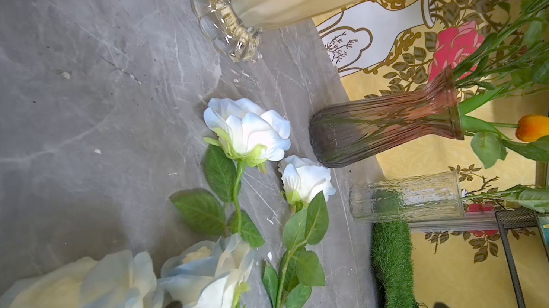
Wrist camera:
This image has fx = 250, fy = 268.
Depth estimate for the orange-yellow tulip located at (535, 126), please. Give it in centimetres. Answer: 32.1 centimetres
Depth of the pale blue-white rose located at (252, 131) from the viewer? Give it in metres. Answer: 0.232 metres
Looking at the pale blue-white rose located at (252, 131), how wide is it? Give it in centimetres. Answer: 5.4 centimetres
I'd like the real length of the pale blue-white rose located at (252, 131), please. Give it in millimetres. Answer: 89 millimetres
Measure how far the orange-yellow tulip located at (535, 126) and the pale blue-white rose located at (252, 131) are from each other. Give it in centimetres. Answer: 35.8 centimetres
